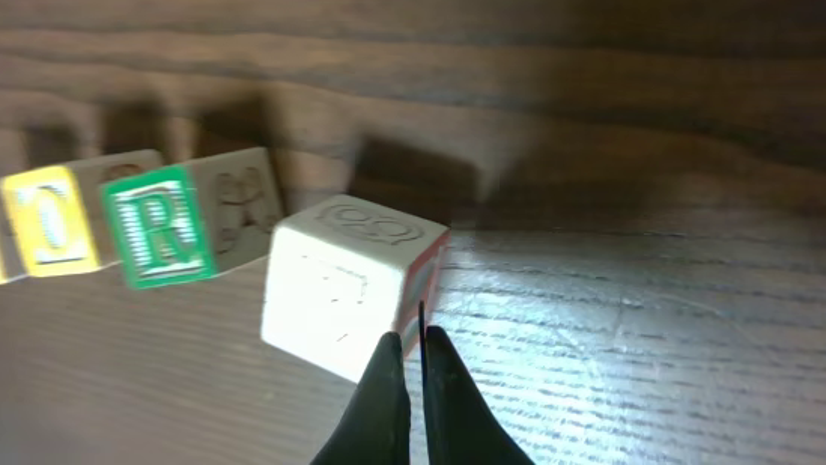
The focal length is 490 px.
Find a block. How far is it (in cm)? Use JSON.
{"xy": [358, 252], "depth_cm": 9.8}
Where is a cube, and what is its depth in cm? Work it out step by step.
Pixel: (197, 209)
Edges: (116, 241), (279, 198)
Span in pixels = sqrt((279 - 116)^2 + (241 - 198)^2) = 169 px
Actual span ≈ 4.1 cm
Depth = focal length * actual span / span in pixels = 490 * 4.1 / 169 = 11.9 cm
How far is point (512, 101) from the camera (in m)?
0.109
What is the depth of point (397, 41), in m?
0.116
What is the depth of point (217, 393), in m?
0.164
